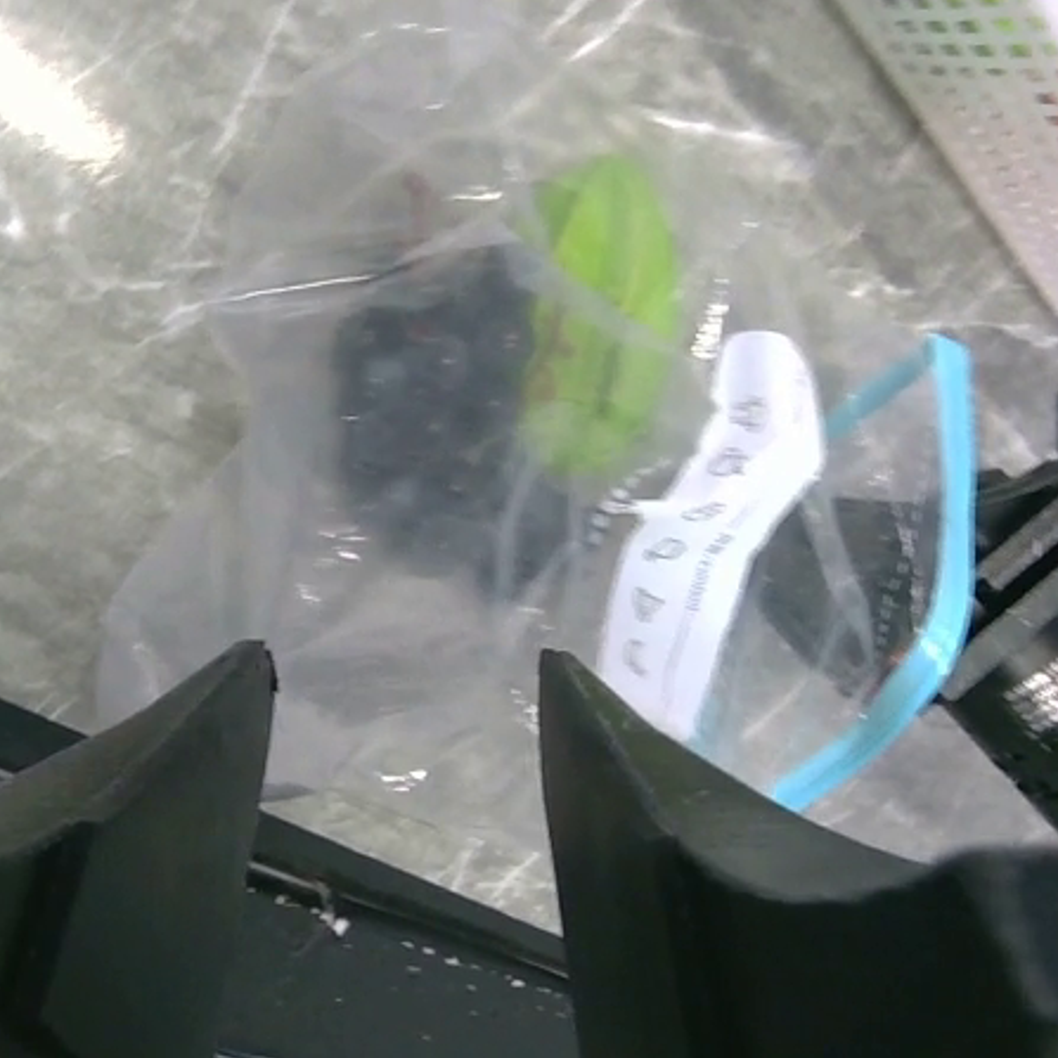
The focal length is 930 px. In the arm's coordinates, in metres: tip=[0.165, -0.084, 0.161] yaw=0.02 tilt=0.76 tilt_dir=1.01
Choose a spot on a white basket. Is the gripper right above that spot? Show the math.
White basket: pixel (1004, 67)
Spot straight below the gripper: (190, 491)
Gap right in the image ≈ 0.240 m
Gap up in the image ≈ 0.129 m
Image right, in the arm's axes = (cos(yaw), sin(yaw)) = (cos(0.02), sin(0.02)) = (1.000, 0.020)
Image up, in the arm's axes = (-sin(yaw), cos(yaw)) = (-0.020, 1.000)
Move = gap right * image right + gap up * image up = 0.240 * (1.000, 0.020) + 0.129 * (-0.020, 1.000) = (0.237, 0.134) m
Goal = tip + move = (0.165, -0.084) + (0.237, 0.134) = (0.402, 0.050) m
Length of the move = sqrt(0.237^2 + 0.134^2) = 0.272 m
Lined up (within 0.02 m)? 0.272 >= 0.02, so no
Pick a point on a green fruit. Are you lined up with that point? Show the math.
Green fruit: pixel (604, 337)
Spot straight below the gripper: (190, 491)
Gap right in the image ≈ 0.130 m
Gap up in the image ≈ 0.046 m
Image right, in the arm's axes = (cos(yaw), sin(yaw)) = (cos(0.02), sin(0.02)) = (1.000, 0.020)
Image up, in the arm's axes = (-sin(yaw), cos(yaw)) = (-0.020, 1.000)
Move = gap right * image right + gap up * image up = 0.130 * (1.000, 0.020) + 0.046 * (-0.020, 1.000) = (0.129, 0.049) m
Goal = tip + move = (0.165, -0.084) + (0.129, 0.049) = (0.294, -0.035) m
Length of the move = sqrt(0.129^2 + 0.049^2) = 0.138 m
Lined up (within 0.02 m)? 0.138 >= 0.02, so no
